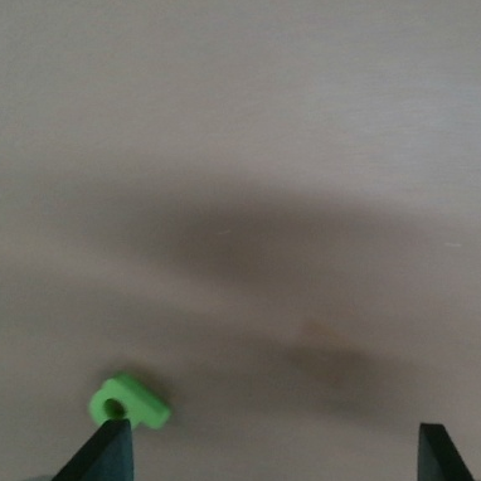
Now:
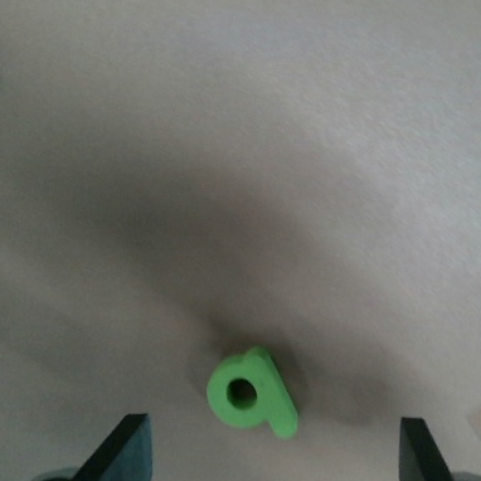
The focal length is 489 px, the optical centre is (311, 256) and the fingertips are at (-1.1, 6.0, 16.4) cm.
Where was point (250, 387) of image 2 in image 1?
[125, 403]
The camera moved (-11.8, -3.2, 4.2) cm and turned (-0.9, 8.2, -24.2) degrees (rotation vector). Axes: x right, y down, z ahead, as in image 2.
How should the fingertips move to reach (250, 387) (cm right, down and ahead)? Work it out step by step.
In image 1: (125, 403)
Lens distortion: small
With the camera's turn undone = (125, 403) rotated by (0.9, -8.2, 24.2) degrees = (-5, 295)
Disparity in x = -5 - 250 = -255 px
Pixels from centre = -5 - 311 = -316 px
Depth = (focal length * move right - pixels from centre * move ahead) / disparity = (489 * (-11.8) - (-316) * 4.2) / (-255) = (-5770.2 - (-1327.2)) / (-255) = -4443 / (-255) = 17.4 cm
Right of the camera = (x - centre x) * depth / focal length = (250 - 311) * 17.4 / 489 = -2.2 cm
Down from the camera = (y - centre y) * depth / focal length = (387 - 256) * 17.4 / 489 = 4.7 cm
From the fingertips = (right, down, depth) - fingertips = (-2.2, 4.7, 17.4) - (-1.1, 6.0, 16.4) = (-1.1, -1.3, 1.0) cm
Would closing now pinch that exact spot? maybe
